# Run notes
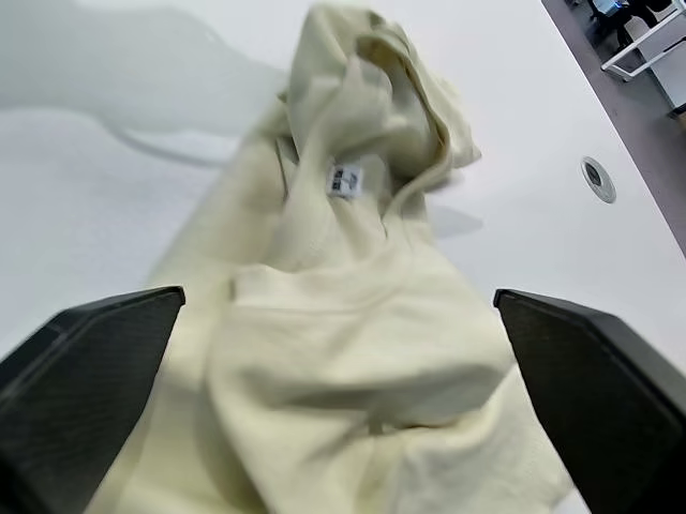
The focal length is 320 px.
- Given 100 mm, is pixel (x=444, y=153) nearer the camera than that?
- No.
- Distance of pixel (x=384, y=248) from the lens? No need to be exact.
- It's roughly 168 mm from the lens.
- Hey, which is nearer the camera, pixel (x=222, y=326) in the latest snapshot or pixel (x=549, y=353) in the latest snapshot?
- pixel (x=549, y=353) in the latest snapshot
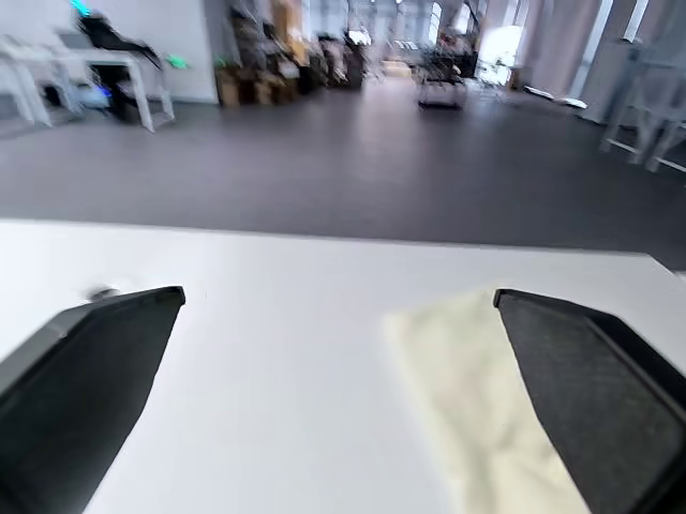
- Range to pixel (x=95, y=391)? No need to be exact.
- 62 mm from the camera.
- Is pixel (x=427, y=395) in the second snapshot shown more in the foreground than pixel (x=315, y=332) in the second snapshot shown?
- Yes.
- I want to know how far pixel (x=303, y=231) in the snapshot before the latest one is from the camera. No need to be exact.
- 148 mm, roughly.
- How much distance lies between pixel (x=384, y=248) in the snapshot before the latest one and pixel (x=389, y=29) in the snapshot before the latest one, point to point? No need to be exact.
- approx 116 mm
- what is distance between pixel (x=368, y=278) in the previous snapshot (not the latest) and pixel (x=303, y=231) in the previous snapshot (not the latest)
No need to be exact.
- Around 37 mm, point to point.
